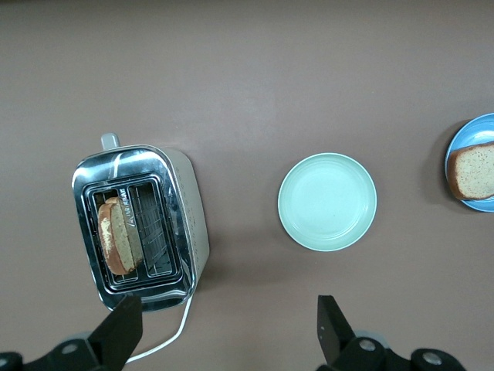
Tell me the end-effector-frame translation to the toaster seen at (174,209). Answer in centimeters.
9.8 cm left; 0.9 cm up; 27.1 cm forward
